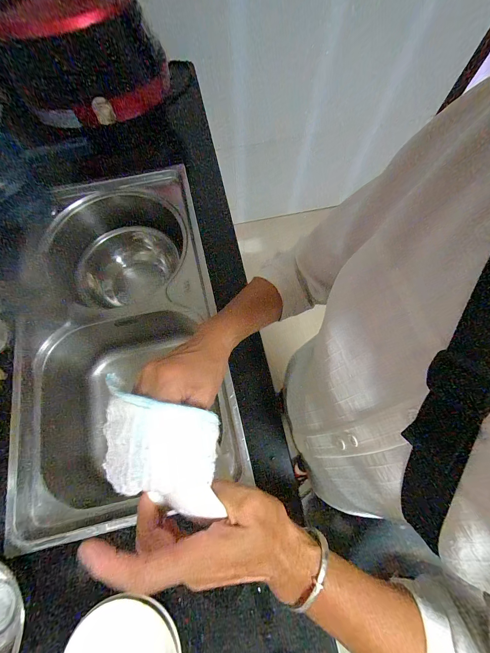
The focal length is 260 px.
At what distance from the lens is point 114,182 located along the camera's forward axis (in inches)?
25.24

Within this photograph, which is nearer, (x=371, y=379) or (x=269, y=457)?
(x=371, y=379)

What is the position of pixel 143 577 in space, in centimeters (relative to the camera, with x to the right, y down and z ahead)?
(-5.9, 14.7, 14.8)

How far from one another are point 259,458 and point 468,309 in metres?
0.377

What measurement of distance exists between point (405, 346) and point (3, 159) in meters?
0.802

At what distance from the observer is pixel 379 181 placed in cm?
23.8

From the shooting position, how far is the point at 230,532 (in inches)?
6.82

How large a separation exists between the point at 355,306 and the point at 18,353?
0.608 metres

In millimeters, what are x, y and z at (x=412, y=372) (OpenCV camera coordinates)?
(125, 35, 196)

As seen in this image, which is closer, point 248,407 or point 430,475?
point 430,475

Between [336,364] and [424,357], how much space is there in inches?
2.92

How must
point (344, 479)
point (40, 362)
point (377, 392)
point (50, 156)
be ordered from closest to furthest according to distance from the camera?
point (377, 392), point (344, 479), point (40, 362), point (50, 156)

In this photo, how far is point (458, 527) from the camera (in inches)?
6.77

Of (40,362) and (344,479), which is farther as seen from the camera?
(40,362)

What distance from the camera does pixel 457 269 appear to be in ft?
0.557

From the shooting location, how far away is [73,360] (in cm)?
56.8

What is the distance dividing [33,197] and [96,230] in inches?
5.50

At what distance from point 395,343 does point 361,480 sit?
0.143 metres

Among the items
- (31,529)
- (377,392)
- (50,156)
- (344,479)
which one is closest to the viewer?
(377,392)

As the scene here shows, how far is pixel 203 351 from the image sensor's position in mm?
235

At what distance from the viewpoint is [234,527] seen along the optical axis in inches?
6.93

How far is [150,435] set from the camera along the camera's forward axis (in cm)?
18.1

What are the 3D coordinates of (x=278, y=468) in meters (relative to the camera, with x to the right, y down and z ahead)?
(0.056, 0.239, 0.430)
